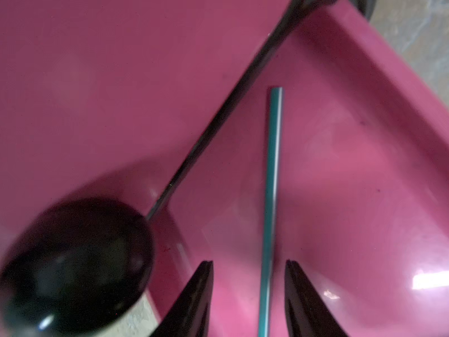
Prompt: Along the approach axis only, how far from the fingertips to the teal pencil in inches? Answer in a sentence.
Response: Ignoring sideways offset, the teal pencil is ahead of the fingertips along the approach axis by 1.6in.

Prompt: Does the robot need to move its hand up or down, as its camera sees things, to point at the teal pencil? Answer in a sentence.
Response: Pointing the TCP at the teal pencil means moving it in the image up.

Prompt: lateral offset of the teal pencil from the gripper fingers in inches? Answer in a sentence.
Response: Centering the tool tip on the teal pencil calls for a sideways translation of 0.5in right.

